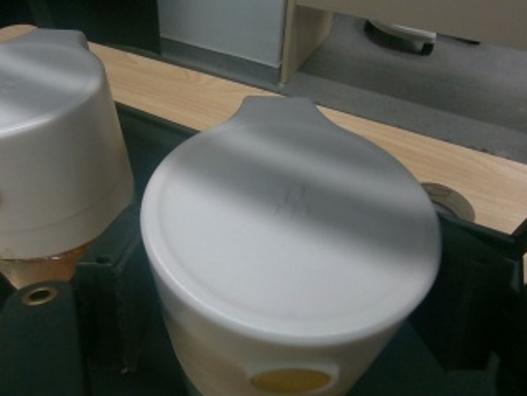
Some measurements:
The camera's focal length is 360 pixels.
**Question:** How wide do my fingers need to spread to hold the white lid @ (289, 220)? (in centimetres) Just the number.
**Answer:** 5.5

